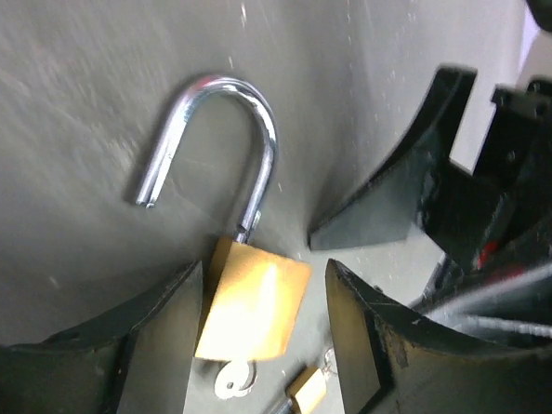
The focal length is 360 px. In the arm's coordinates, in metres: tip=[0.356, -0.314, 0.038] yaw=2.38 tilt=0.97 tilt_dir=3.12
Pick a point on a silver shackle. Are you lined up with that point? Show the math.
Silver shackle: at (212, 84)
Spot straight below the gripper: (249, 266)
Error right in the image ≈ -0.007 m
Error up in the image ≈ 0.073 m
Image right, in the arm's axes = (cos(yaw), sin(yaw)) = (cos(2.38), sin(2.38)) = (-0.724, 0.690)
Image up, in the arm's axes = (-sin(yaw), cos(yaw)) = (-0.690, -0.724)
Move = error right · image right + error up · image up = -0.007 · (-0.724, 0.690) + 0.073 · (-0.690, -0.724) = (-0.045, -0.058) m
Target = tip + move = (0.356, -0.314) + (-0.045, -0.058) = (0.311, -0.372) m
Length of the move = √((-0.045)² + (-0.058)²) = 0.073 m
Lined up (within 0.02 m)? 0.073 ≥ 0.02, so no
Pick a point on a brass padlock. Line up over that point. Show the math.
Brass padlock: at (256, 287)
Spot straight below the gripper: (249, 266)
Error right in the image ≈ 0.003 m
Error up in the image ≈ -0.011 m
Image right, in the arm's axes = (cos(yaw), sin(yaw)) = (cos(2.38), sin(2.38)) = (-0.724, 0.690)
Image up, in the arm's axes = (-sin(yaw), cos(yaw)) = (-0.690, -0.724)
Move = error right · image right + error up · image up = 0.003 · (-0.724, 0.690) + (-0.011) · (-0.690, -0.724) = (0.005, 0.010) m
Target = tip + move = (0.356, -0.314) + (0.005, 0.010) = (0.361, -0.304) m
Length of the move = √(0.005² + 0.010²) = 0.011 m
Already lined up (within 0.02 m)? 0.011 < 0.02, so yes
